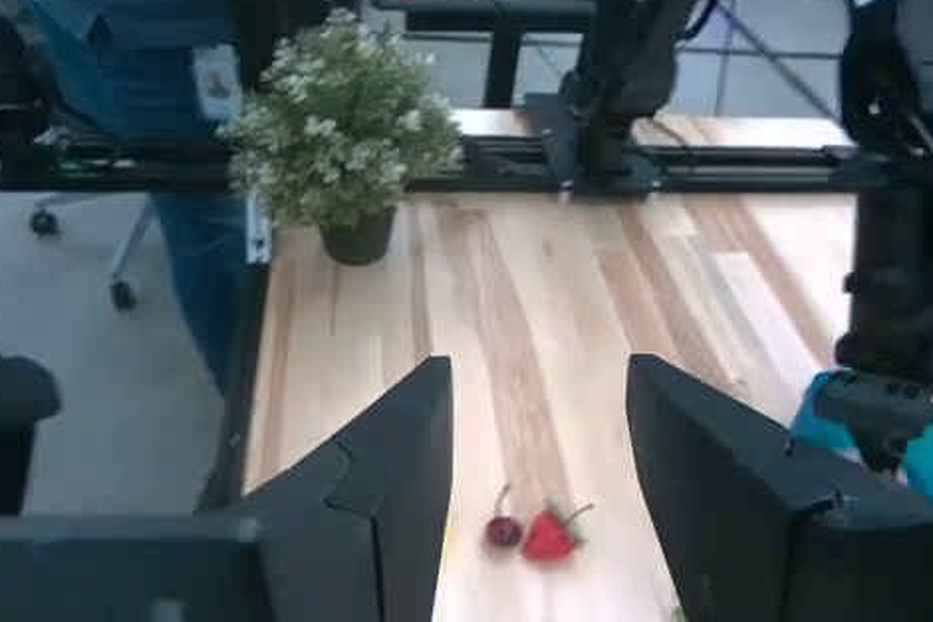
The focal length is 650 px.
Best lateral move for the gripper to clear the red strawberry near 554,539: left.
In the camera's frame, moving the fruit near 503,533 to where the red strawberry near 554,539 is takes 1.4 inches right, 0.2 inches down and 0.1 inches forward.
